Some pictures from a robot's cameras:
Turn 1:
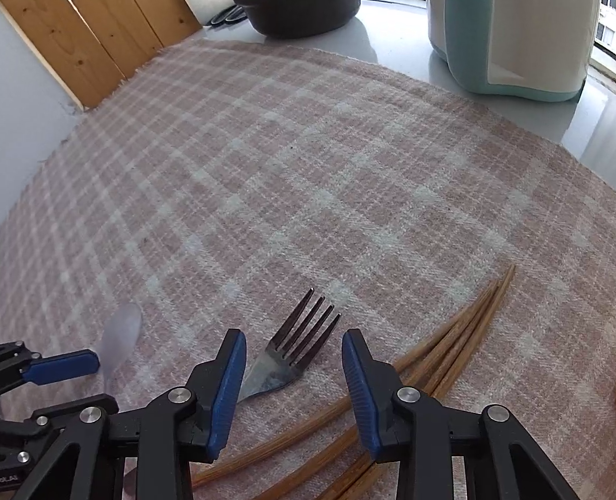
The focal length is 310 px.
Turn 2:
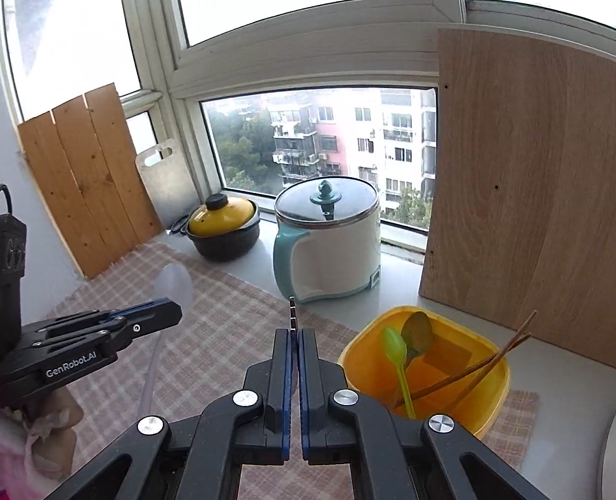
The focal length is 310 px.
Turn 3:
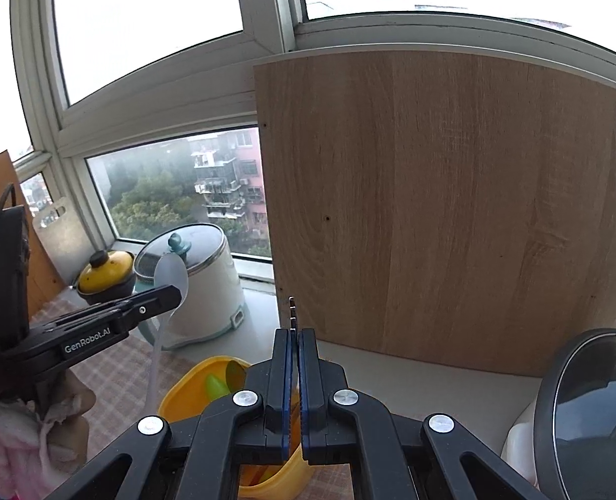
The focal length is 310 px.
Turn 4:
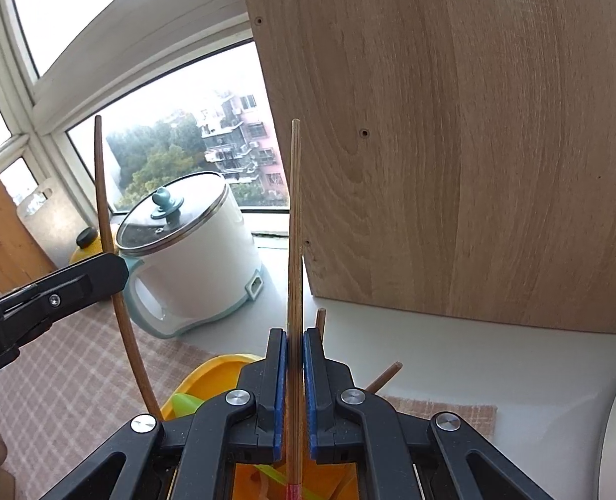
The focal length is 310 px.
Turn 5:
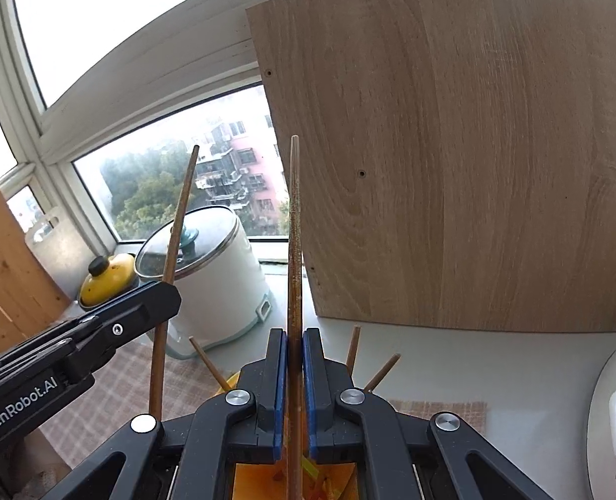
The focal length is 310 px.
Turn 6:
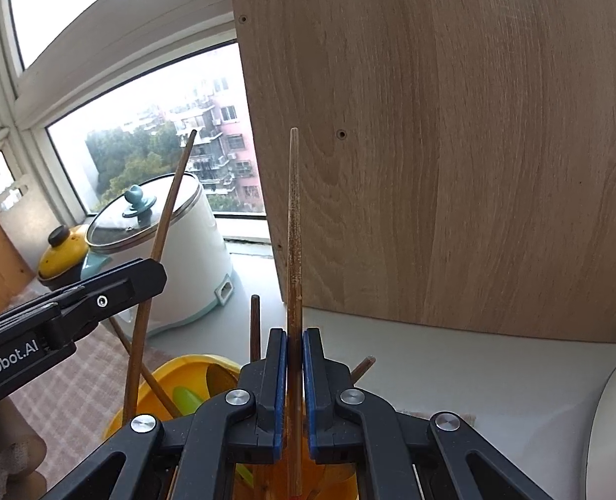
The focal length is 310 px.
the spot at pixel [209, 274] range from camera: 36.8 cm.
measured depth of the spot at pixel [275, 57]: 23.2 cm.
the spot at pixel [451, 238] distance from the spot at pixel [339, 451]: 24.1 cm.
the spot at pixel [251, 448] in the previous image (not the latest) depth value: 6.3 cm.
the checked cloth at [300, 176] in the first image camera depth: 20.0 cm.
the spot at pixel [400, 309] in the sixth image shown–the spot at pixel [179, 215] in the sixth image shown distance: 26.4 cm.
